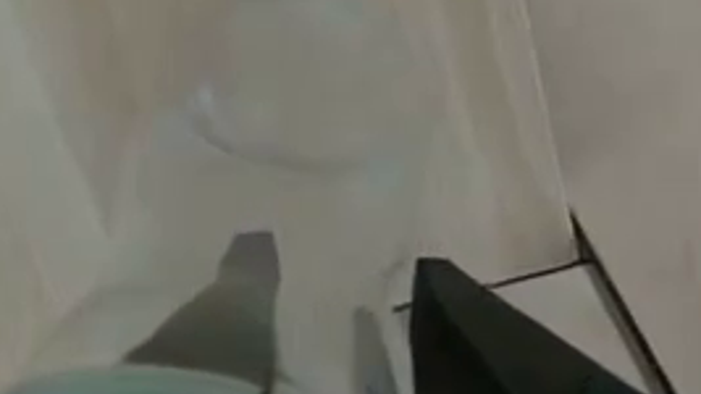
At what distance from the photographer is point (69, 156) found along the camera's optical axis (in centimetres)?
21.0

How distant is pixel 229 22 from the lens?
0.195 metres

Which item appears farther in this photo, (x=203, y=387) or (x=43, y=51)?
(x=43, y=51)

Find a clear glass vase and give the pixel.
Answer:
(284,87)

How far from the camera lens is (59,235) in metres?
0.220

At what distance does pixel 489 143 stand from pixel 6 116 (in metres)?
0.119

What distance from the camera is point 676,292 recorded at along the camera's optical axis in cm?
28.1

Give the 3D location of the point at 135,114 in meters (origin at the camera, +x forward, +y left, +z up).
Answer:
(0.205, 0.053, 0.020)

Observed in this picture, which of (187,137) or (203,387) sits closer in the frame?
(203,387)

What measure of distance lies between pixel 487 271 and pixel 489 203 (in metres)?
0.019

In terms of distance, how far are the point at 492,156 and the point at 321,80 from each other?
0.045 metres

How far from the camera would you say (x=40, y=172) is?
0.212m

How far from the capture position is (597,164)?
262 mm

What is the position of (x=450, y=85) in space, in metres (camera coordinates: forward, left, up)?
(0.202, -0.023, 0.026)

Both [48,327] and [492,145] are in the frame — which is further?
[48,327]

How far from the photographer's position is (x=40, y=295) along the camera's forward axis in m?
0.228

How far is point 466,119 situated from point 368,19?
0.034m

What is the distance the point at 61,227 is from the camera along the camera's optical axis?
21.9cm
